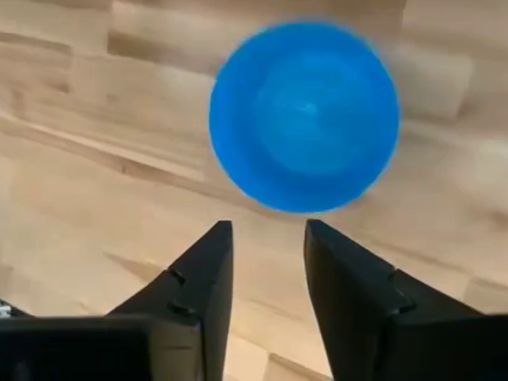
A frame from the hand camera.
Give the along-axis distance from the fingertip plane to the blue bowl seen at (306, 117). I need it in mm. A rough figure will do. 184 mm ahead.
How far should the hand move laterally to line up with the blue bowl seen at (306, 117)? I need it in mm. A rough figure will do. It comes to 43 mm to the right.
